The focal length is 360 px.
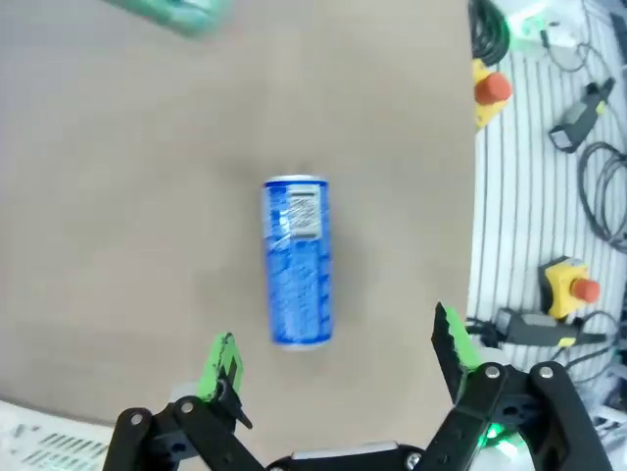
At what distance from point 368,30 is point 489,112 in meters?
0.21

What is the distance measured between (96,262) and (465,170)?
36.2 centimetres

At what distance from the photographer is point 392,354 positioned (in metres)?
0.33

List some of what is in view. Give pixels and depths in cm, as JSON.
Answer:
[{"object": "blue can", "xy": [298, 261], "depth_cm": 25.9}]

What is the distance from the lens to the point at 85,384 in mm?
290

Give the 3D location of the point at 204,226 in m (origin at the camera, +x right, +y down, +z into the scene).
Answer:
(-0.096, -0.013, 0.296)

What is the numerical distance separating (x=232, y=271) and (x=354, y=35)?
244mm

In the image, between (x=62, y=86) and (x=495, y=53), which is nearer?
(x=62, y=86)

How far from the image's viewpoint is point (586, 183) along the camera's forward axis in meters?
0.49

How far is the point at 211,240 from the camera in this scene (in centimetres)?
29.9

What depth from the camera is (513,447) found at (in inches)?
16.80

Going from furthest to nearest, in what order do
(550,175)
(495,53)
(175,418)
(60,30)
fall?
1. (550,175)
2. (495,53)
3. (60,30)
4. (175,418)

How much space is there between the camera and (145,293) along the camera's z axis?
0.29 meters

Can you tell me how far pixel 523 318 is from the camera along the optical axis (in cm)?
46.5

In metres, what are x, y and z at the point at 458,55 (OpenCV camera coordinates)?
(0.147, -0.191, 0.310)

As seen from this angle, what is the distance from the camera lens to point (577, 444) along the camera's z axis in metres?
0.06

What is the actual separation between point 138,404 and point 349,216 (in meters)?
0.28

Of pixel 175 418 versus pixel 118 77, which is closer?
pixel 175 418
